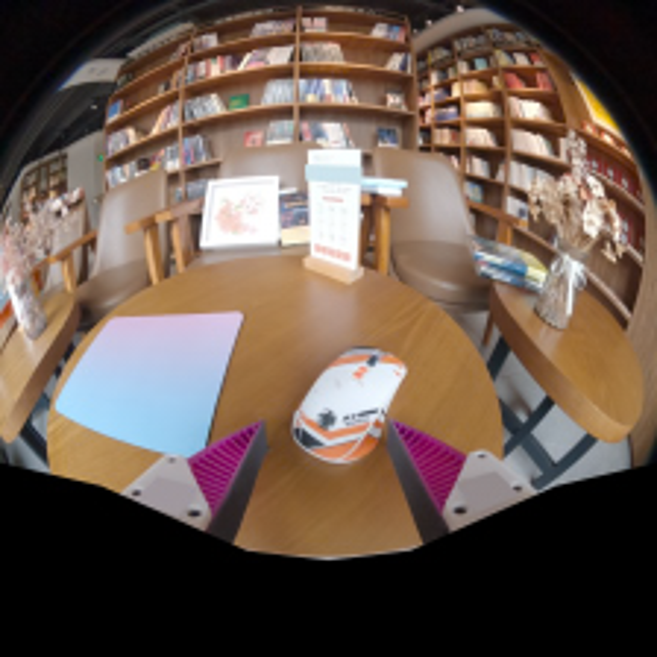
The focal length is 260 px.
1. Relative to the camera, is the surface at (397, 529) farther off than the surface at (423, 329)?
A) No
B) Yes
A
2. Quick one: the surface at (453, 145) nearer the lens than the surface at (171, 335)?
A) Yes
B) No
B
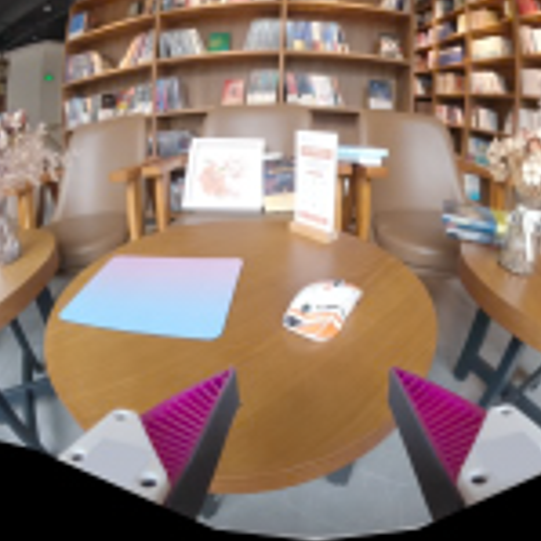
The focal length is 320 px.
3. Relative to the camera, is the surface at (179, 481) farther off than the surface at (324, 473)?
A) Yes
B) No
B
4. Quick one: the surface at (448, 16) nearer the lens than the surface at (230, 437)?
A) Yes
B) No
B
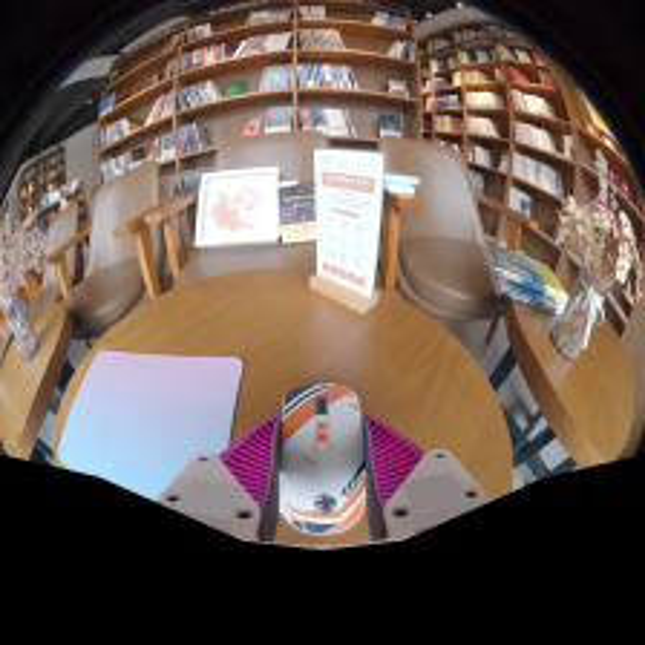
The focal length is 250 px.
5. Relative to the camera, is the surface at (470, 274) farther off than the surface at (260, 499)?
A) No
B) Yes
B
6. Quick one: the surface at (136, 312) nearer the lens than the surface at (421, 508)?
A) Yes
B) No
B
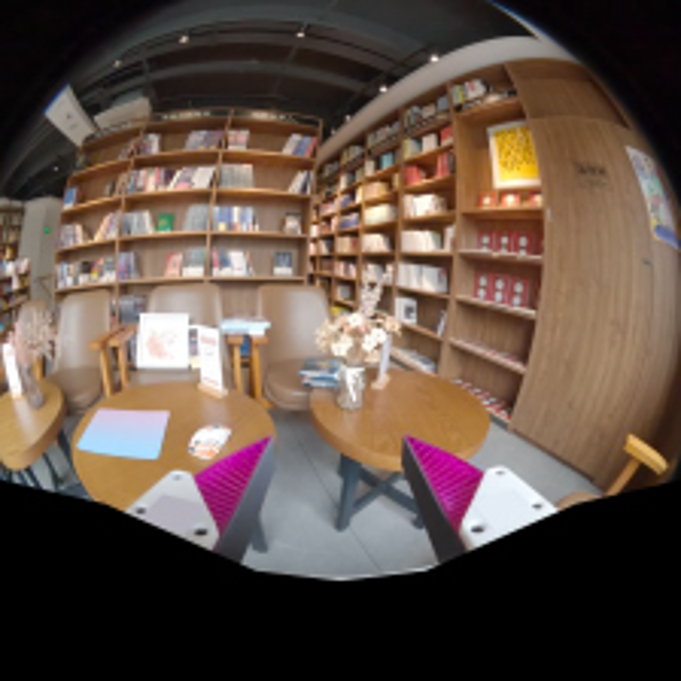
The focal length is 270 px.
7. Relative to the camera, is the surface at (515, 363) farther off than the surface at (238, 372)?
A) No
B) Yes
B
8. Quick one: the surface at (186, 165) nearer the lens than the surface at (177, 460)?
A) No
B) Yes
A
